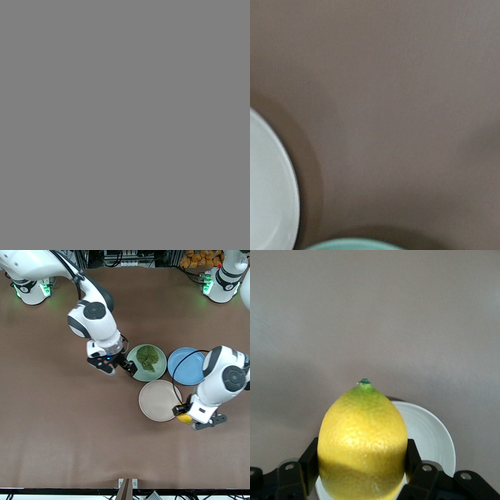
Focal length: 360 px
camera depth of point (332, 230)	13 in.
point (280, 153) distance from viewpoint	12 in.
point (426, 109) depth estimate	11 in.
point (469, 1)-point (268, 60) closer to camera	Point (469, 1).
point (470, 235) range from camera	11 in.
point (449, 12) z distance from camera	11 in.
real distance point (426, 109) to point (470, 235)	4 in.
